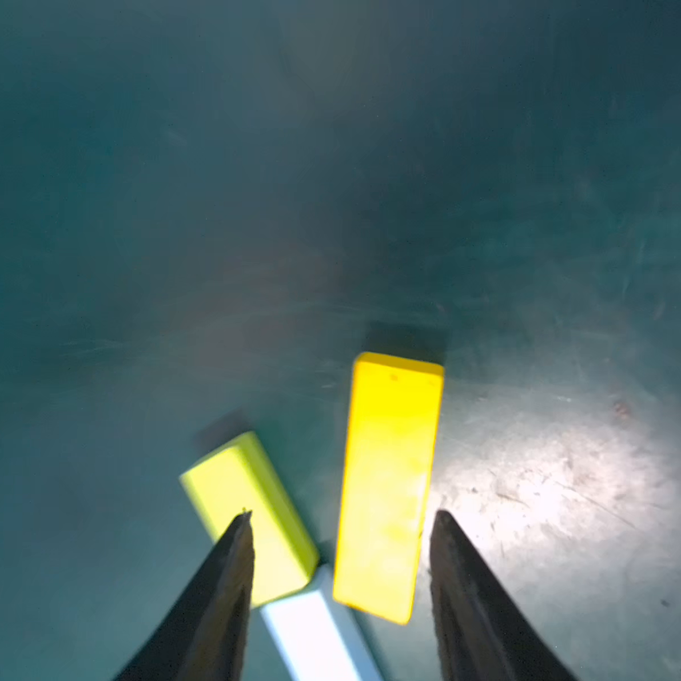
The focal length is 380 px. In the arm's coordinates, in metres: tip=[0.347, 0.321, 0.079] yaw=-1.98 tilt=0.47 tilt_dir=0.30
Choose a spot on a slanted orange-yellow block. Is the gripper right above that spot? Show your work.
Slanted orange-yellow block: pixel (388, 476)
Going straight down, the gripper lands at: (373, 468)
Gap right in the picture ≈ 0.005 m
Gap up in the picture ≈ -0.002 m
Picture right, in the arm's axes = (cos(yaw), sin(yaw)) = (cos(-1.98), sin(-1.98)) = (-0.398, -0.917)
Picture up, in the arm's axes = (-sin(yaw), cos(yaw)) = (0.917, -0.398)
Move = gap right × picture right + gap up × picture up = 0.005 × (-0.398, -0.917) + (-0.002) × (0.917, -0.398) = (-0.004, -0.004) m
Target = tip + move = (0.347, 0.321) + (-0.004, -0.004) = (0.343, 0.317) m
Length of the move = √((-0.004)² + (-0.004)²) = 0.006 m
Lined up (within 0.02 m)? 0.006 < 0.02, so yes
